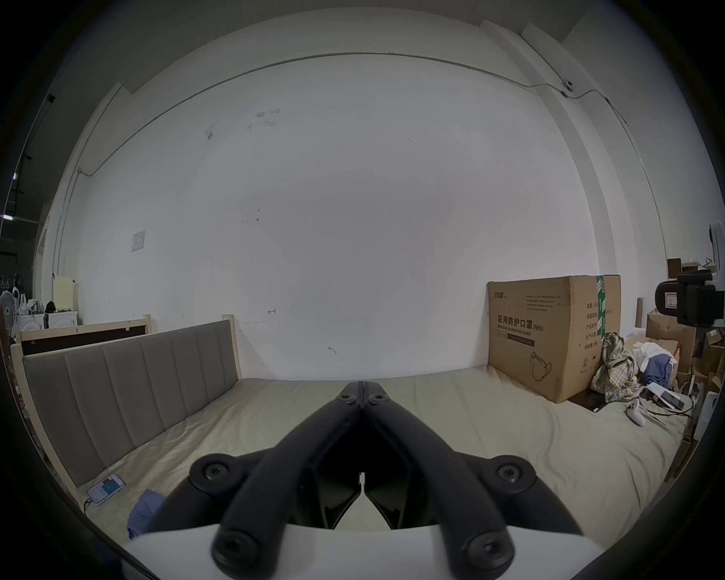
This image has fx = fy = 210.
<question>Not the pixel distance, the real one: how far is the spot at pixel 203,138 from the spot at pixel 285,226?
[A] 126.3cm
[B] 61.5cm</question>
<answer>A</answer>
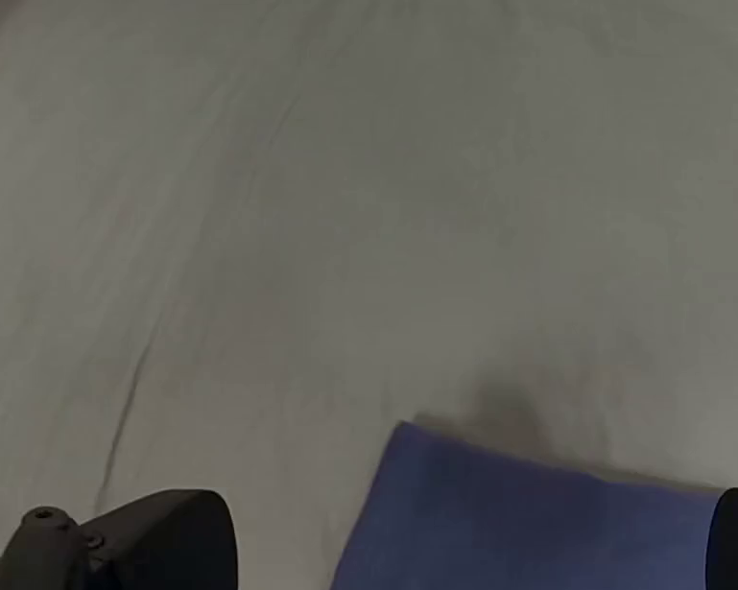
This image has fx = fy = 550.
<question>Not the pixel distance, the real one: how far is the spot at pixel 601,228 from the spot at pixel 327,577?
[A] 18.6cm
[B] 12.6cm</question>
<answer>A</answer>
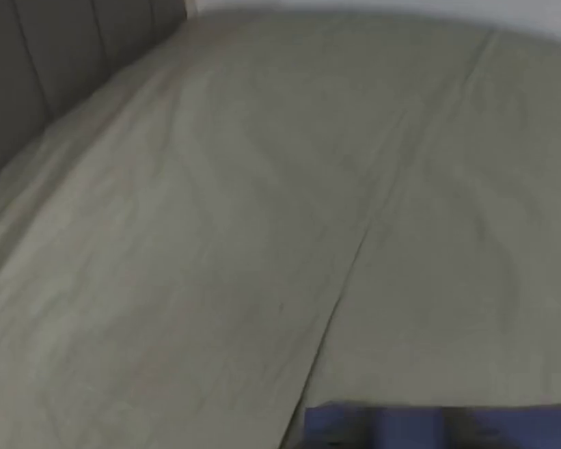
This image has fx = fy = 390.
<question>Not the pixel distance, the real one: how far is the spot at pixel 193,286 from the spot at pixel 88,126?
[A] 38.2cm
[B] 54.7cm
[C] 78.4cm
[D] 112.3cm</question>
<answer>A</answer>
